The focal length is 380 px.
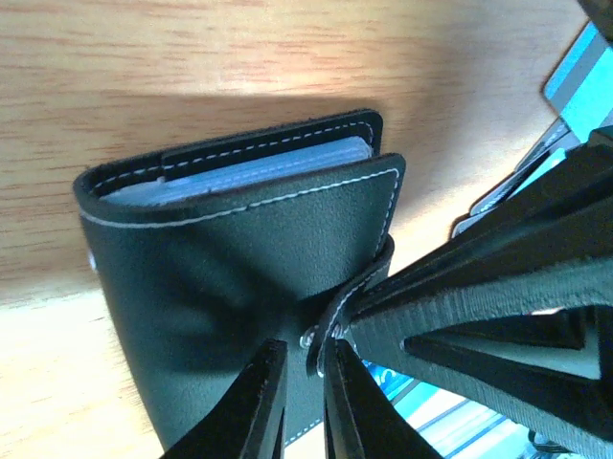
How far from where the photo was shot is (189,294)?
80 millimetres

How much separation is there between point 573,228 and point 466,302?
1.03 inches

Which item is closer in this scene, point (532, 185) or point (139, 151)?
point (139, 151)

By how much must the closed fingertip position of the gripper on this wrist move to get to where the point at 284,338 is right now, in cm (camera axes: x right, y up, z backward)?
(-0.6, 0.3, -0.8)

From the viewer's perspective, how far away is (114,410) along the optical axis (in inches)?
4.44

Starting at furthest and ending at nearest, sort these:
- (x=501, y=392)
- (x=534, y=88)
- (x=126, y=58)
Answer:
(x=534, y=88) → (x=501, y=392) → (x=126, y=58)

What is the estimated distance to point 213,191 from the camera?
0.255ft

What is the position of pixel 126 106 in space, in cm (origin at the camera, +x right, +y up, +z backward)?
(-3.4, 2.3, -7.2)

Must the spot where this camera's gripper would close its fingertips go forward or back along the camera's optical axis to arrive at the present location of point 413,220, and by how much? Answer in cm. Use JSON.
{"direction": "forward", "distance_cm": 4.1}

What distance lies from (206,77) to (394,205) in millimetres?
58

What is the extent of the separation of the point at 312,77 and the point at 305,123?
0.011m

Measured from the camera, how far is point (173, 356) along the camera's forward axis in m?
0.087

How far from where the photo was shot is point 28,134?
0.066 m

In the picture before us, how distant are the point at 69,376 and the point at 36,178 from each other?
0.187 ft

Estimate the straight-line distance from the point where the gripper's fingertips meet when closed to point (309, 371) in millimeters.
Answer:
24

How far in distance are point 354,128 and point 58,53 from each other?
6.5 cm

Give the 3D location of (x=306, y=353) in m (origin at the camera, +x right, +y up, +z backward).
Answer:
(0.001, -0.038, -0.112)

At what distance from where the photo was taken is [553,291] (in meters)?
0.073

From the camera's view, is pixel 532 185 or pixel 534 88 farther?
pixel 534 88

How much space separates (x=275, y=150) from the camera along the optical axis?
0.290ft

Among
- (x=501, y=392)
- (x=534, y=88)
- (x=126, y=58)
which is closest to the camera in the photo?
(x=126, y=58)

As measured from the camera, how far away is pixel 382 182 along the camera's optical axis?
94 millimetres

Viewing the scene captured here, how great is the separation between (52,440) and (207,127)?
101 millimetres

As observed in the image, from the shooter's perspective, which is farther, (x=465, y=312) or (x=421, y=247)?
(x=421, y=247)

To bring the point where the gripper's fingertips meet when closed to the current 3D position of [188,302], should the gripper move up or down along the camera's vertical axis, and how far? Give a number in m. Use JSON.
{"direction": "up", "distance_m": 0.017}

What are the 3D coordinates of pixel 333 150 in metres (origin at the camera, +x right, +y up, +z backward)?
(0.008, 0.019, -0.093)

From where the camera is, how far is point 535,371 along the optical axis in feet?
0.320
